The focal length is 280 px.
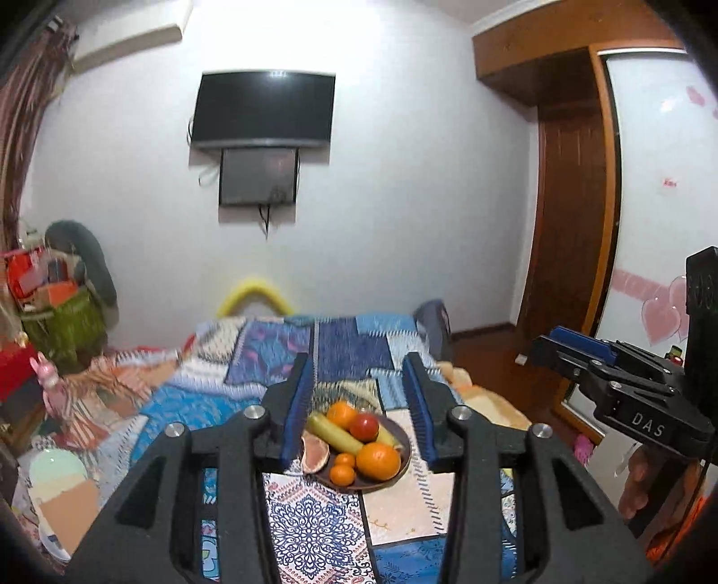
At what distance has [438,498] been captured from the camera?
0.325 metres

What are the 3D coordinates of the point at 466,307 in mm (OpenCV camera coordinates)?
(815, 136, 2000)

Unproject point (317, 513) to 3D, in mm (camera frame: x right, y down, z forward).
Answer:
(-60, 315, 291)

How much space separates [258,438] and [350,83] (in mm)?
1679

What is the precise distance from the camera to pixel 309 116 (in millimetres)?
1188

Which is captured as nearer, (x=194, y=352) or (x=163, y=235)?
(x=194, y=352)

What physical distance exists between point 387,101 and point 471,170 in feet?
2.442

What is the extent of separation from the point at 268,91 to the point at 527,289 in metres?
2.338

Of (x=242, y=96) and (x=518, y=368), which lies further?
(x=518, y=368)

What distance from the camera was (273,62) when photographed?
106.4cm

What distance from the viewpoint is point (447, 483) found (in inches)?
13.88

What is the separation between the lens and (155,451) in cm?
5.3

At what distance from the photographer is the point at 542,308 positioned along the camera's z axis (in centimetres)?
189.2

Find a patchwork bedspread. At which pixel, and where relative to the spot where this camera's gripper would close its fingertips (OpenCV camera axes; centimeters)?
(313,516), offset (-6.4, 28.2, 15.5)

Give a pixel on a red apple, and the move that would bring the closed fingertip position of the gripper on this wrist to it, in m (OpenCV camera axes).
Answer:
[363, 425], offset (0.005, 0.184, 0.277)

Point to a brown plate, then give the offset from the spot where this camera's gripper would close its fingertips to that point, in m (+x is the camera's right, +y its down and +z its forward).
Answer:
(396, 431), offset (0.066, 0.225, 0.327)

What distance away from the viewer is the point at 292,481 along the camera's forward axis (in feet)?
1.124

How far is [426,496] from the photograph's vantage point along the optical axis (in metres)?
0.330

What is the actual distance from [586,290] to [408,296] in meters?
1.338
